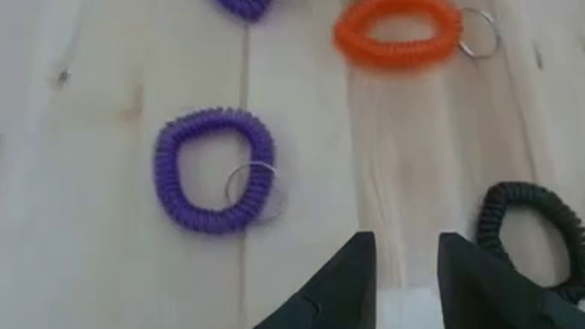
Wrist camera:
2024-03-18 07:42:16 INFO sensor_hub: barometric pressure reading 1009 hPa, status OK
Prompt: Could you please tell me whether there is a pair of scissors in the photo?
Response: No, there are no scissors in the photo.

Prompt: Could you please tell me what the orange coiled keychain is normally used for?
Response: It is normally used for carrying keys, often around the wrist.

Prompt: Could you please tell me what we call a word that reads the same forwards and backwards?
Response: A palindrome

Prompt: How far away from the viewer does the black keychain located at (540, 238) sit? Answer in a sentence.
Response: The camera's distance to the black keychain located at (540, 238) comes out to 0.184 metres.

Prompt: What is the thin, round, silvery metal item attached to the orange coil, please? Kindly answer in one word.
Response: Ring

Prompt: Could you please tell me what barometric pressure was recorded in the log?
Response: 1009 hPa

